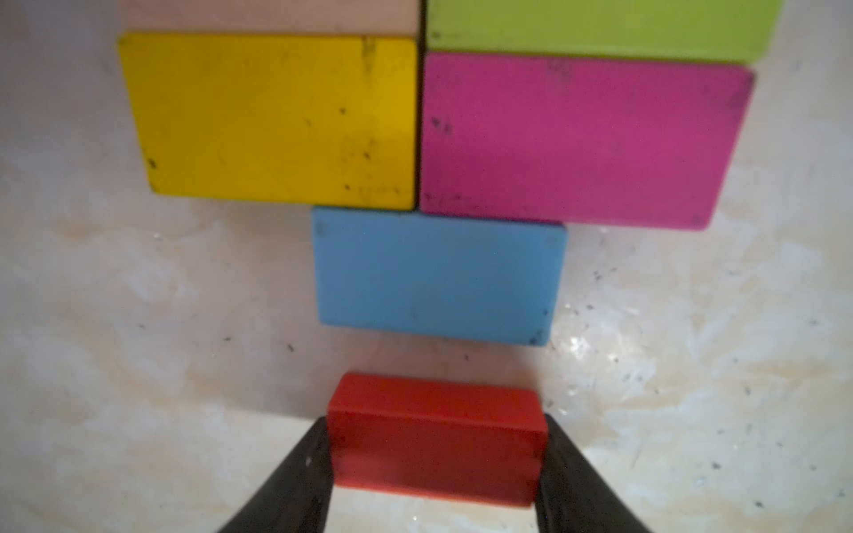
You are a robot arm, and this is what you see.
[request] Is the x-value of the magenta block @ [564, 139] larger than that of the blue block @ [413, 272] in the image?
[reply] yes
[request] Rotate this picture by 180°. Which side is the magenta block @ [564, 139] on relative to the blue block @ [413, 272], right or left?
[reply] left
